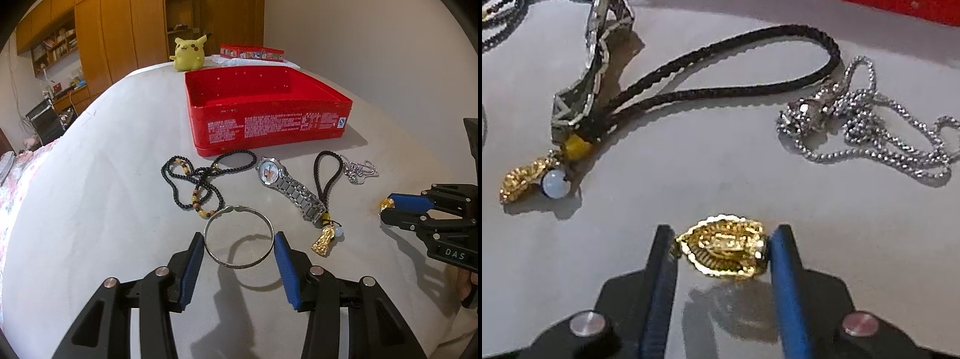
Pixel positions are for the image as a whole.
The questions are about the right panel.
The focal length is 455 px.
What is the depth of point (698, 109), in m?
0.18
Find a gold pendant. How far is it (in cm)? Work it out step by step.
Location: (723, 244)
Edge pixels: (720, 278), (722, 214)
Span in pixels = √((722 - 720)² + (278 - 214)²) = 64 px
Real span ≈ 1.8 cm
Distance from the camera = focal length × real span / span in pixels = 455 × 1.8 / 64 = 12.8 cm
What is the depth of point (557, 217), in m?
0.15
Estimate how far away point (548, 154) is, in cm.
17.3
